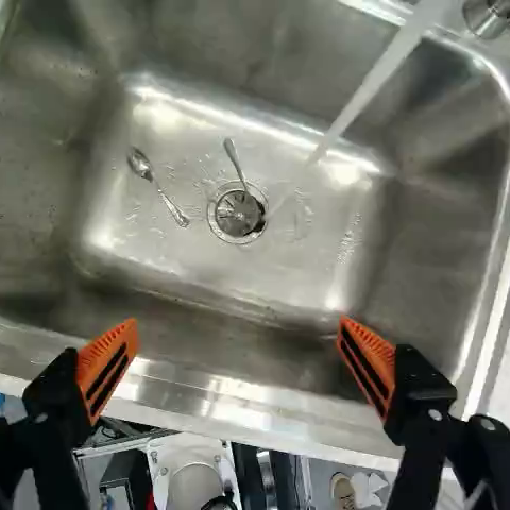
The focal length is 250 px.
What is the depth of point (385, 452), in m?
0.255
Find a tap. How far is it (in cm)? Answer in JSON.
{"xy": [489, 18], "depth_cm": 23.7}
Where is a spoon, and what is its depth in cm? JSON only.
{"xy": [139, 165], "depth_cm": 40.8}
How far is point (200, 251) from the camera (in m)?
0.434
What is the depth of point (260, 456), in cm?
59.9
